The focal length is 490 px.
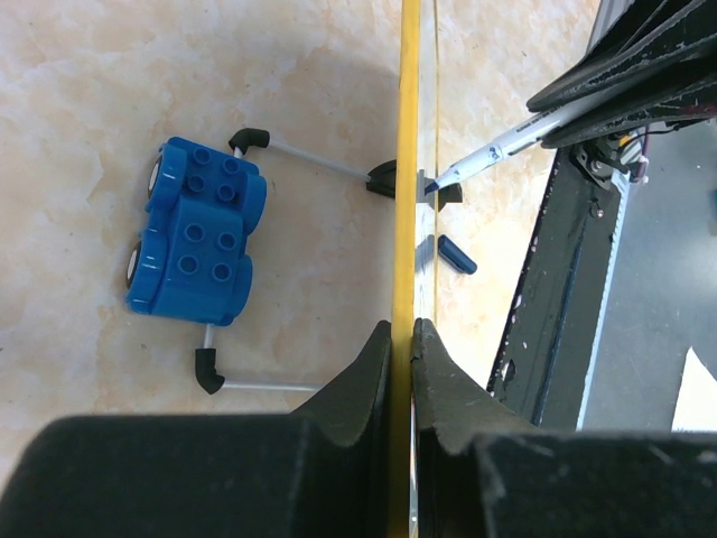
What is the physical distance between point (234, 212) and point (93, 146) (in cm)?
7.7

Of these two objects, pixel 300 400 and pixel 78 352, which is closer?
pixel 78 352

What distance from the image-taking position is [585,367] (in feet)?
1.516

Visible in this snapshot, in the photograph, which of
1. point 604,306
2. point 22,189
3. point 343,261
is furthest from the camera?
point 604,306

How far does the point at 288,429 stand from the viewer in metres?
0.041

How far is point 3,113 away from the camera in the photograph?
0.795 feet

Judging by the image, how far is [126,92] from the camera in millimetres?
273

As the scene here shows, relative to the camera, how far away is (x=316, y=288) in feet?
1.047

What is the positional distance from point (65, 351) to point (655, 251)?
62.4 cm

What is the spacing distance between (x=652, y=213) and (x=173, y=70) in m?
0.577

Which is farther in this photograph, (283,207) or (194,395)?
(283,207)

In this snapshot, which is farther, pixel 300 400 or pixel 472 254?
pixel 472 254

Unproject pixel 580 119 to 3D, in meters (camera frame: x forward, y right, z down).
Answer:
(0.183, 0.088, -0.059)

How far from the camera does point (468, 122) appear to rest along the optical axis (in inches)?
16.78

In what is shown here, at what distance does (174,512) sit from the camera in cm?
3.9

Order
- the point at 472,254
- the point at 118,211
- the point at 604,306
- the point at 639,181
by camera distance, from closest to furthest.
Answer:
the point at 118,211, the point at 472,254, the point at 604,306, the point at 639,181

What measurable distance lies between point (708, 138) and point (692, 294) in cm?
30.4

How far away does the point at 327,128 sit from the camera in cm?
34.2

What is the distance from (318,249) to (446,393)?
0.236 metres

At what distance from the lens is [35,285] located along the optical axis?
239 mm

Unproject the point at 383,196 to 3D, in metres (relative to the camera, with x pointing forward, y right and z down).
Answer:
(0.360, 0.019, -0.054)

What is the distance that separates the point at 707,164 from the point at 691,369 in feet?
1.180

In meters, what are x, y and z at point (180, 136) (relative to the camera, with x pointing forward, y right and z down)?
(0.286, -0.101, -0.076)
